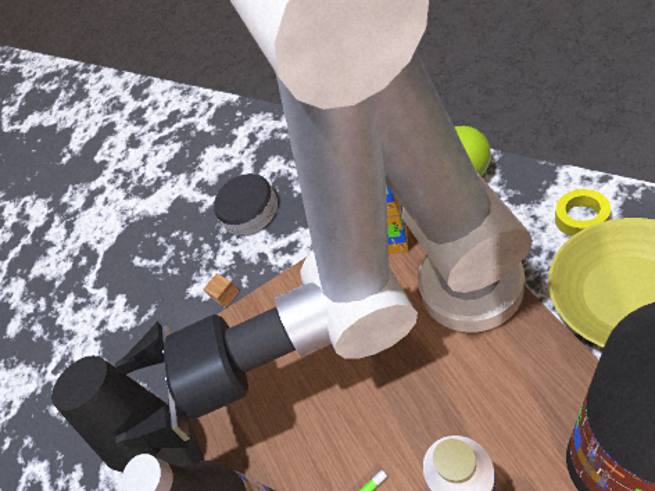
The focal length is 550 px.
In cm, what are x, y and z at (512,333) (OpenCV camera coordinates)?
(18.5, 9.1, 57.5)

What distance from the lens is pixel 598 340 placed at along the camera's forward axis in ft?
1.734

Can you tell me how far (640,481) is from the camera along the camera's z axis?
353 mm

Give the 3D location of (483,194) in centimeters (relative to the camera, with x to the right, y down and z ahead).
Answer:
(12.3, -3.9, 46.0)

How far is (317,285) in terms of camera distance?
49.7 cm

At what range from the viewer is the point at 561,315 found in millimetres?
548

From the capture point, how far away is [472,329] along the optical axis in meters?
0.576

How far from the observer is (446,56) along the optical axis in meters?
2.005

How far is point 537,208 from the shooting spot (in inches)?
25.45

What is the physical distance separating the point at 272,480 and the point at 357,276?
261mm

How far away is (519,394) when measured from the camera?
1.773 feet

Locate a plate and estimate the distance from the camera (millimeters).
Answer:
[629,272], 576 millimeters

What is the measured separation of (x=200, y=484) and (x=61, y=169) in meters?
0.741
